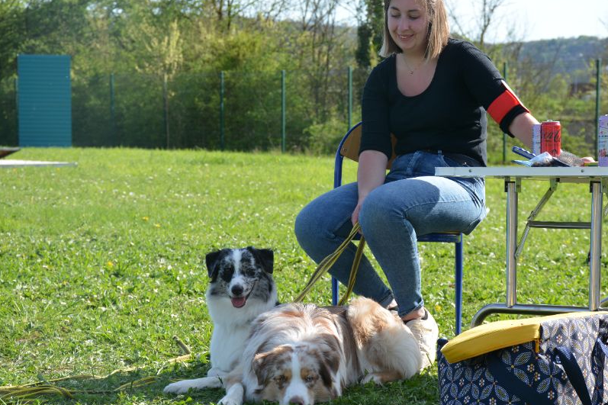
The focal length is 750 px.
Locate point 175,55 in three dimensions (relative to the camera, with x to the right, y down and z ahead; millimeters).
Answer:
(-4134, -4725, 24066)

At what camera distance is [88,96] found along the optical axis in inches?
992

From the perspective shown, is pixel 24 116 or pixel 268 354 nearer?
pixel 268 354

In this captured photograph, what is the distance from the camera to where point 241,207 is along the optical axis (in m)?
9.52

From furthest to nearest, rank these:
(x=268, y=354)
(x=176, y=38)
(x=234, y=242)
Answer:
1. (x=176, y=38)
2. (x=234, y=242)
3. (x=268, y=354)

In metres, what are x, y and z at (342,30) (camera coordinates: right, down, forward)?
(1.33, -6.01, 26.05)

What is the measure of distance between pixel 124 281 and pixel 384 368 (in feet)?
8.79

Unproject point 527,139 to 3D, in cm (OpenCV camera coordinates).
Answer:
(108, -30, 357)

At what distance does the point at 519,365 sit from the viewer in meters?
2.47

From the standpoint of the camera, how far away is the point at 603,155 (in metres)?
3.06

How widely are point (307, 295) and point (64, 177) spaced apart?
28.9 ft

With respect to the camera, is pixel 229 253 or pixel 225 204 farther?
pixel 225 204

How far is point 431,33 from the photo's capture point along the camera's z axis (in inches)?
150

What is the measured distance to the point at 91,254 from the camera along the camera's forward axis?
21.1 ft

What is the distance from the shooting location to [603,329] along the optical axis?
2789 mm

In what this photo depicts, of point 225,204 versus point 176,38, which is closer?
point 225,204

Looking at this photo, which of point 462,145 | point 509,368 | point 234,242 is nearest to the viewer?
point 509,368

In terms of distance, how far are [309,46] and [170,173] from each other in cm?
1338

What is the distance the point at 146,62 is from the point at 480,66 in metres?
22.7

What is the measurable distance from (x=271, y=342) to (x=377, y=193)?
86cm

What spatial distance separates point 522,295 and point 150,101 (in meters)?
19.5

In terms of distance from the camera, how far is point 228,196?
10.7 m

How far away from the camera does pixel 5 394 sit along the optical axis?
130 inches
